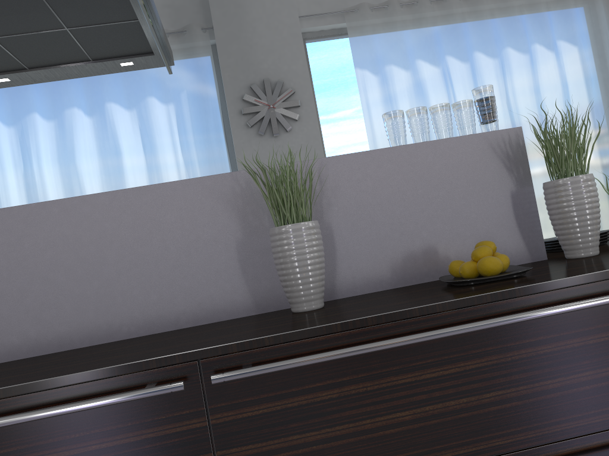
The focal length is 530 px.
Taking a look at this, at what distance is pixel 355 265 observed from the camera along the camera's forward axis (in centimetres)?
166

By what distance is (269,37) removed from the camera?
15.1 feet

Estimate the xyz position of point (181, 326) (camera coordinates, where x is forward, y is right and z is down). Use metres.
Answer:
(1.59, -0.37, 0.30)

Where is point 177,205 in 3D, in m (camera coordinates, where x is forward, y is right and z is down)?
(1.61, -0.39, -0.07)

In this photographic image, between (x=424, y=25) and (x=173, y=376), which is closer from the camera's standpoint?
(x=173, y=376)

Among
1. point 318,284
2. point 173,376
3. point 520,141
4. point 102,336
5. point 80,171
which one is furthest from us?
point 80,171

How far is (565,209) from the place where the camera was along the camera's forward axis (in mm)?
1583

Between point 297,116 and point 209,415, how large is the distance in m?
3.68

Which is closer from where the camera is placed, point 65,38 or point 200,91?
point 65,38

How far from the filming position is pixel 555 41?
4966mm

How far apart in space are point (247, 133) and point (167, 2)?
1.40 m

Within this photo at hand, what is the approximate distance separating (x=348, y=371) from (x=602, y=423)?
24.0 inches

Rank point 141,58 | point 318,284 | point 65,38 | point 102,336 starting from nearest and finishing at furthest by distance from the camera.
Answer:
point 318,284, point 102,336, point 65,38, point 141,58

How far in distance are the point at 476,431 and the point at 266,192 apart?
89 centimetres

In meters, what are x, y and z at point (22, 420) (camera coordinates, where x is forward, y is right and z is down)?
(1.04, -0.55, 0.38)

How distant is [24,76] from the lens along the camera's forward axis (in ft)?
7.96

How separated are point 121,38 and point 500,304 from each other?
1875 mm

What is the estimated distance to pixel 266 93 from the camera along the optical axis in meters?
4.51

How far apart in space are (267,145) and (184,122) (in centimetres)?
76

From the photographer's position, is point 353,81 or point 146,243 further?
point 353,81

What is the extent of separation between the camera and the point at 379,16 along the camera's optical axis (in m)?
4.83

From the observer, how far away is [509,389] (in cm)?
120

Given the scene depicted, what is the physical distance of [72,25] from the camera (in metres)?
2.05
